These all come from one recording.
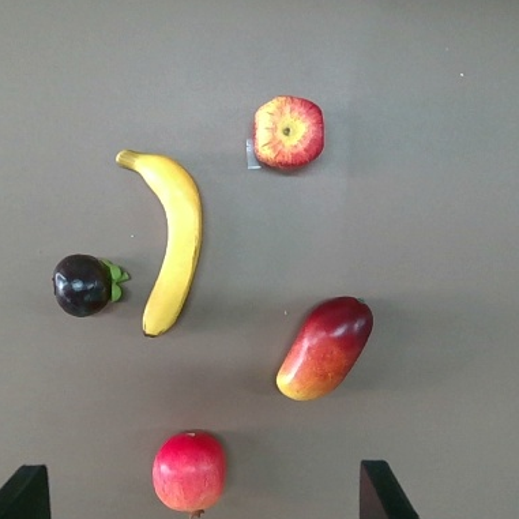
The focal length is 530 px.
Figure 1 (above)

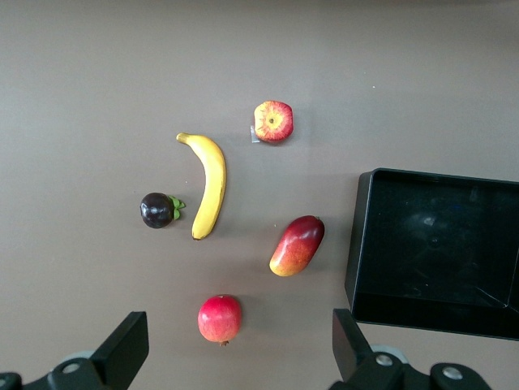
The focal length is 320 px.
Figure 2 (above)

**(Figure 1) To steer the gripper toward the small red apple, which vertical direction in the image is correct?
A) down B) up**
B

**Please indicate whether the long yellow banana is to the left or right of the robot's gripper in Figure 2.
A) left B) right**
A

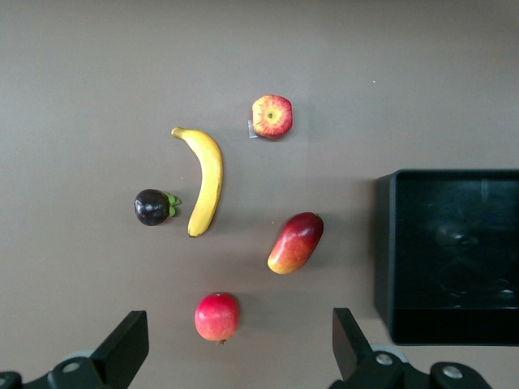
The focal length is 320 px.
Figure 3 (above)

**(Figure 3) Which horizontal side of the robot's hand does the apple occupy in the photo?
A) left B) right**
B

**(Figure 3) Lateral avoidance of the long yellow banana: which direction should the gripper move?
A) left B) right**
B

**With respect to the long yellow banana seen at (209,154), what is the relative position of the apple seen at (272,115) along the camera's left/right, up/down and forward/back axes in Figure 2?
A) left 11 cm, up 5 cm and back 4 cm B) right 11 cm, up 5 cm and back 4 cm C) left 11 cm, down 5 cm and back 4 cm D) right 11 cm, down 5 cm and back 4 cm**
B

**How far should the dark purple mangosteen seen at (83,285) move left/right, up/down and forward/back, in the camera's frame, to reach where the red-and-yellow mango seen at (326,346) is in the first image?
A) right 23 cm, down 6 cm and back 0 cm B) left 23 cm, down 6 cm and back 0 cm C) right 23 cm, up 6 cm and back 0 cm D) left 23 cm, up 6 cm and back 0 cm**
A

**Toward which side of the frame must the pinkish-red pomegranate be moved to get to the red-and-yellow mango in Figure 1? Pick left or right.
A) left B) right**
B

